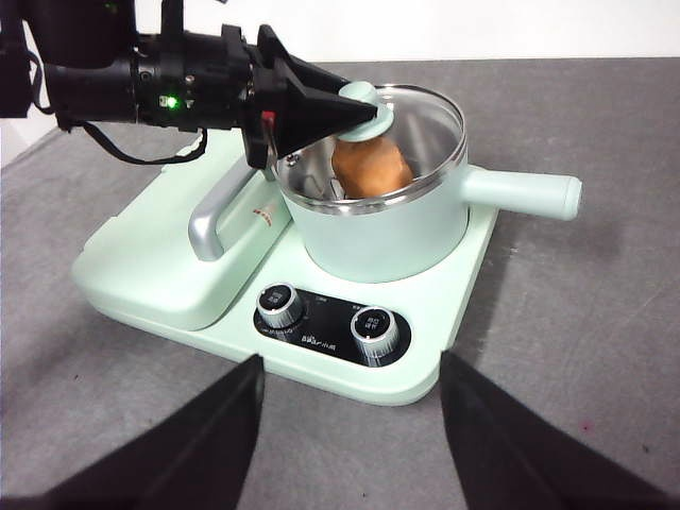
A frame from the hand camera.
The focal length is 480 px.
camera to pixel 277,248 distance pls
~45.0 cm
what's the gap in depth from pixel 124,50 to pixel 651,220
~16.3 cm
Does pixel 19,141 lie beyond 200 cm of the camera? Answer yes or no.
No
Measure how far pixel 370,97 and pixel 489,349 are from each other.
~22.1 cm
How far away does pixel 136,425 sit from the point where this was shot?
~41.6 cm
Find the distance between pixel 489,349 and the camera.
~39.4 cm
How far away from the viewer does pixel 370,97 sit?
~35.0 cm
